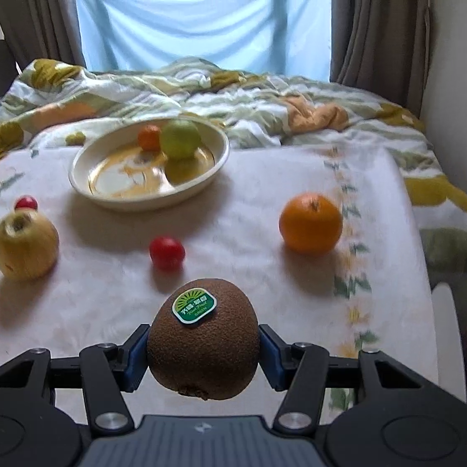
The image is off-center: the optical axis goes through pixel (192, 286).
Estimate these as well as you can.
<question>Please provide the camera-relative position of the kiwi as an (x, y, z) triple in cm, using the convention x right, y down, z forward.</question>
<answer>[0.2, 3.6, 10.7]</answer>
